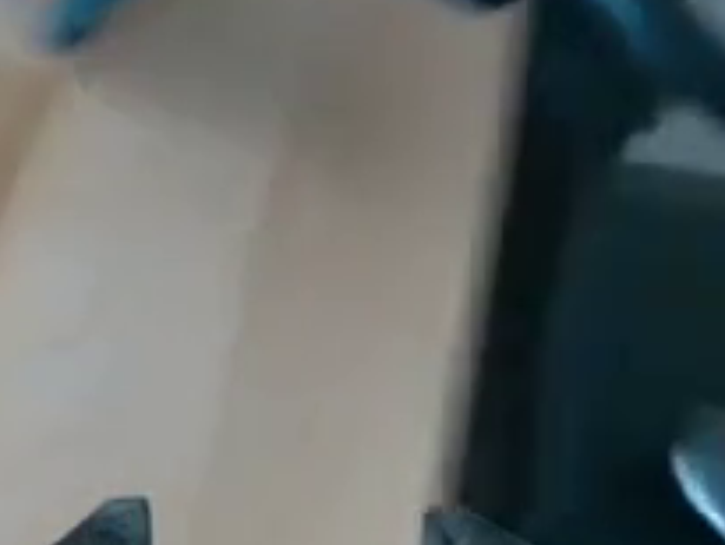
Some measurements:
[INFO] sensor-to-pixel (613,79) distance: 29cm
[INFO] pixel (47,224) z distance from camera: 24cm
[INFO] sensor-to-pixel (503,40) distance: 29cm
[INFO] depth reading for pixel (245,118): 26cm
